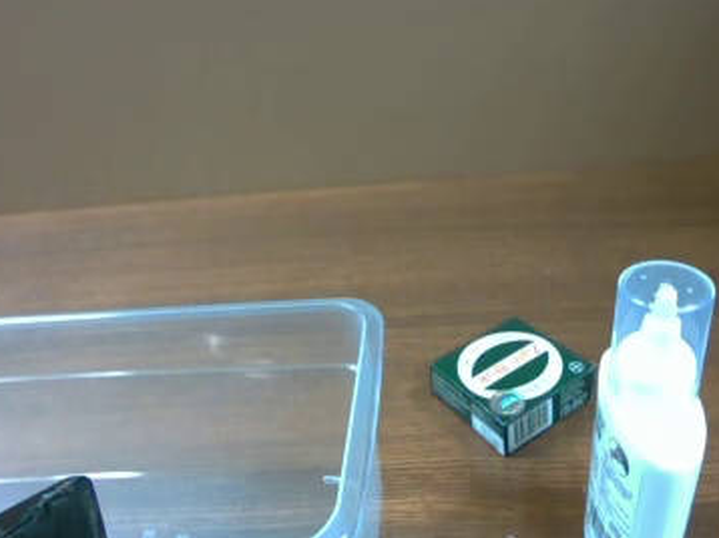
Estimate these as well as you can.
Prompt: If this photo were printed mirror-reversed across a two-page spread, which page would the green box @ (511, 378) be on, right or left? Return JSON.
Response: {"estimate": "left"}

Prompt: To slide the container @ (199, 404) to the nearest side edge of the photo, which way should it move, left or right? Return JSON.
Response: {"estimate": "left"}

